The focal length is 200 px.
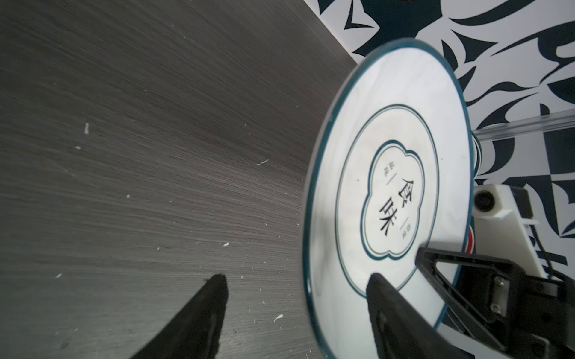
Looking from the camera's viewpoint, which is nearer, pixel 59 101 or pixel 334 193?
pixel 334 193

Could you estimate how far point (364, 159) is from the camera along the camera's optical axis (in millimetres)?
120

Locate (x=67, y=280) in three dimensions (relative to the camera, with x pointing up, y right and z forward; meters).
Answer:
(-0.086, -0.192, 0.169)

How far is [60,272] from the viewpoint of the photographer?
16.7 cm

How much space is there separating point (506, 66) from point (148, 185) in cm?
77.3

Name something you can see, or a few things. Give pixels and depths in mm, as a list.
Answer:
- plate (388, 202): 144 mm

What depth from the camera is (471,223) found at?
0.219 meters

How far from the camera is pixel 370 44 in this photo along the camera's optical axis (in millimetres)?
502

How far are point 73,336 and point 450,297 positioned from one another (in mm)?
314

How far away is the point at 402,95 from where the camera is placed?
12.7cm

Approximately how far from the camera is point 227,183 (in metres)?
0.264

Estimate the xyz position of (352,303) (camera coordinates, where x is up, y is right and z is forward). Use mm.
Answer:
(-72, 33, 117)

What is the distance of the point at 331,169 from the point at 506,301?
19.5 centimetres

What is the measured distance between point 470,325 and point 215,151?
299 mm

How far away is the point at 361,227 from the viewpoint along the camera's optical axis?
0.126 m

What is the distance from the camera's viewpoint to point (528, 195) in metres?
0.199

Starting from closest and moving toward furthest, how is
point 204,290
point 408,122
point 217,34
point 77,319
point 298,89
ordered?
point 204,290 → point 408,122 → point 77,319 → point 217,34 → point 298,89

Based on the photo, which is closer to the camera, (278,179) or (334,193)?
(334,193)
